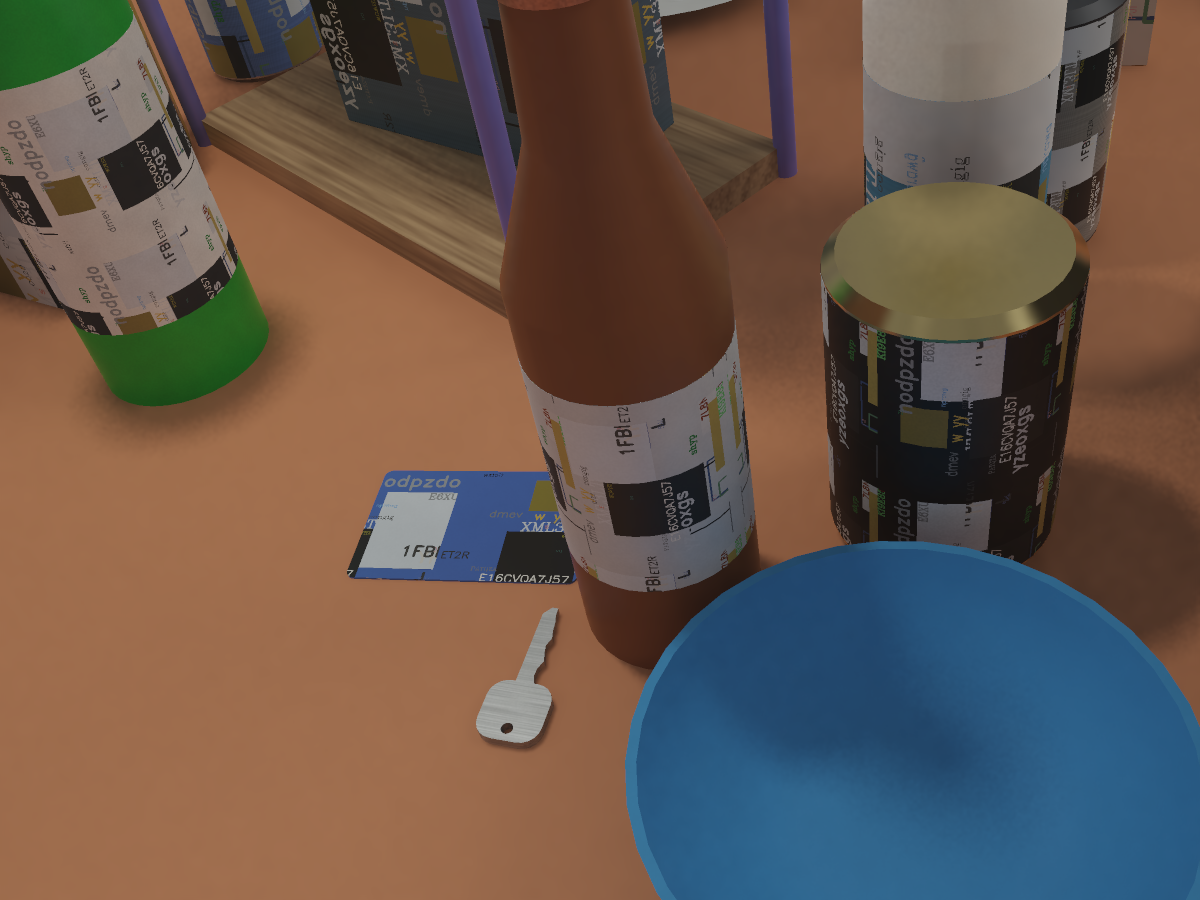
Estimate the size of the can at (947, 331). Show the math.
Actual size ~ 11.0 cm
Edge pixels: (925, 541), (964, 182)
Size in the image = sqrt((964 - 925)**2 + (541 - 182)**2) = 361 px
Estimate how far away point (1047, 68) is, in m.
0.389
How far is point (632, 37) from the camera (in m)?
0.272
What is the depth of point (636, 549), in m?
0.353
